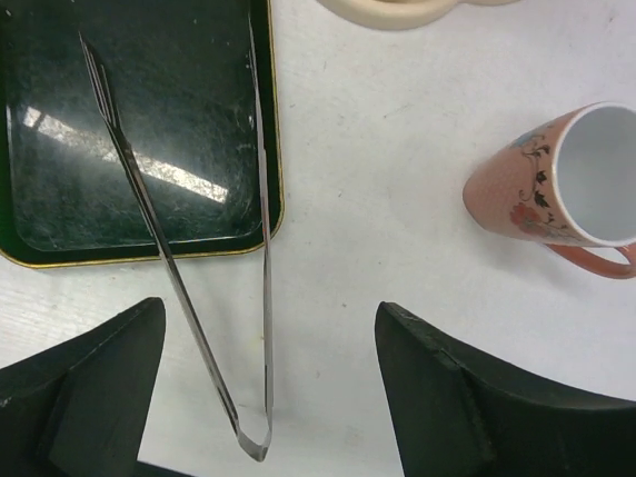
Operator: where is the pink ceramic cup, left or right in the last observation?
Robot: right
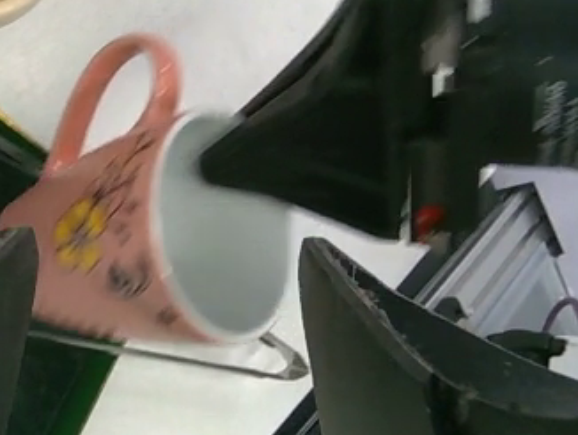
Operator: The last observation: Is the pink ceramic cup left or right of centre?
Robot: left
